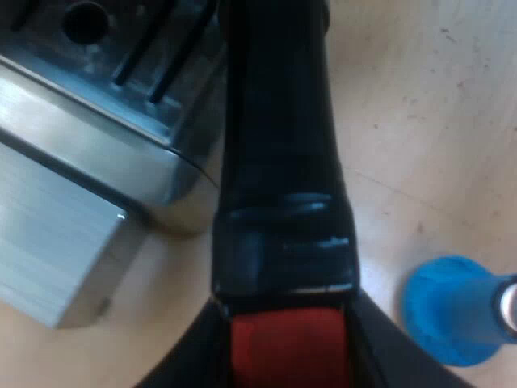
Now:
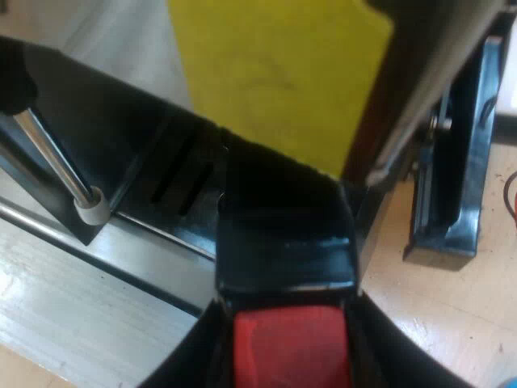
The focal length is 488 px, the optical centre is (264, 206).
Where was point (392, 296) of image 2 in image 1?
hidden
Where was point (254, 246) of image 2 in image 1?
moved
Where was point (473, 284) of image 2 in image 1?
[397, 154]
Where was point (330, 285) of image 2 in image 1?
moved
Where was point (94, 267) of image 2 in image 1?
out of view
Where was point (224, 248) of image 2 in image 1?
moved
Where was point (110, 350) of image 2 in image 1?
out of view
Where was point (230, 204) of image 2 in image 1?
moved
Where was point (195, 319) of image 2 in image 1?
on the gripper
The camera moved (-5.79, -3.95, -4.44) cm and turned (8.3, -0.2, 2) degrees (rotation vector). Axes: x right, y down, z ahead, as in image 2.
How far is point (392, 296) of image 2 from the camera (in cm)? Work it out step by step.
In image 1: hidden, so can't triangulate
Depth ~ 29.6 cm
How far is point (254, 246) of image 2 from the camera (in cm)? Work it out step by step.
In image 1: it moved, so can't triangulate
Depth ~ 8.7 cm
